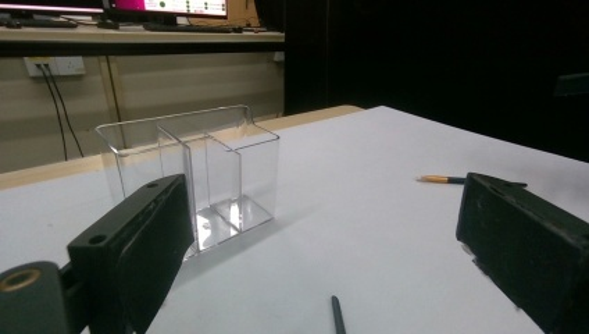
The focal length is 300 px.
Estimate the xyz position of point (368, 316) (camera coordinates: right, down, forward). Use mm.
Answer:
(51, 104, 209)

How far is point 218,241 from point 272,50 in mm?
1229

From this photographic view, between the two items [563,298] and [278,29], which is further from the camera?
[278,29]

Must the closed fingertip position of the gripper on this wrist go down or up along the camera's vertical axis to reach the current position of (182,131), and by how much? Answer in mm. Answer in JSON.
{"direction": "up", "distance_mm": 38}

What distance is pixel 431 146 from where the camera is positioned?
0.51 metres

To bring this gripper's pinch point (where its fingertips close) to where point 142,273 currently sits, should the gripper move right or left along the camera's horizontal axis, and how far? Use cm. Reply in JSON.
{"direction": "left", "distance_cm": 4.3}

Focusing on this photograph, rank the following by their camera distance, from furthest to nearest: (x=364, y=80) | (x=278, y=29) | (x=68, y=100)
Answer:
1. (x=278, y=29)
2. (x=364, y=80)
3. (x=68, y=100)

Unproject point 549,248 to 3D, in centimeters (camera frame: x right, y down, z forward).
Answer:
(5.4, 1.7, 6.3)

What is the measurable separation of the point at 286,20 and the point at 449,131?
1.06 m

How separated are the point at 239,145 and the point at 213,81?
149.1cm

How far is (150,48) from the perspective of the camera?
3.249 feet

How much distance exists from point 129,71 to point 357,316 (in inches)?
57.72

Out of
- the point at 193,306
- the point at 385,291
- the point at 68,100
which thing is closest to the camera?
the point at 193,306

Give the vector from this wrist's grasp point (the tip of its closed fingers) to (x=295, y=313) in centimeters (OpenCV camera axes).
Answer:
(-0.9, 9.3, 9.2)

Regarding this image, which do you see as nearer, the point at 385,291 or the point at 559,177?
the point at 385,291

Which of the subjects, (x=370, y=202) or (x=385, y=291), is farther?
(x=370, y=202)

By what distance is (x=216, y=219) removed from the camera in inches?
9.78

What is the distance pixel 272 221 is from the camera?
29.8 cm

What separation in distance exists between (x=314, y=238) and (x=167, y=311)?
133 mm

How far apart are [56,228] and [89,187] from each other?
0.223 ft

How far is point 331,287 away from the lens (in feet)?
0.75

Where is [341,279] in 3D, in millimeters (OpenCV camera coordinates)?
(36, 88, 238)

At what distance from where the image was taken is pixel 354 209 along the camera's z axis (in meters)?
0.33

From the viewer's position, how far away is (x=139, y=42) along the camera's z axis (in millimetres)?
969

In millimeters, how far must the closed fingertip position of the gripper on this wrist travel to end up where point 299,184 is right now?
254

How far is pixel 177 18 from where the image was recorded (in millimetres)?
1758

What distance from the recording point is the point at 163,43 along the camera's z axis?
1013 mm
